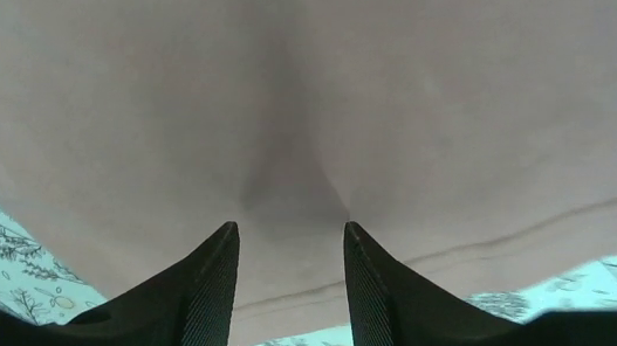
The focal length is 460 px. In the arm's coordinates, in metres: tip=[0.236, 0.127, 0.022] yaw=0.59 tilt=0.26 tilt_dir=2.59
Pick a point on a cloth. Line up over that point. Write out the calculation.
Cloth: at (157, 64)
Going straight down, the gripper lands at: (294, 207)
Gap right in the image ~ -0.039 m
Gap up in the image ~ 0.051 m
Image right, in the arm's axes = (cos(yaw), sin(yaw)) = (cos(0.59), sin(0.59)) = (0.831, 0.556)
Image up, in the arm's axes = (-sin(yaw), cos(yaw)) = (-0.556, 0.831)
Move = gap right * image right + gap up * image up = -0.039 * (0.831, 0.556) + 0.051 * (-0.556, 0.831) = (-0.061, 0.021) m
Goal = tip + move = (0.236, 0.127) + (-0.061, 0.021) = (0.175, 0.148) m
Distance to move = sqrt((-0.061)**2 + 0.021**2) = 0.065 m
Lined up already (within 0.02 m)? 0.065 >= 0.02, so no
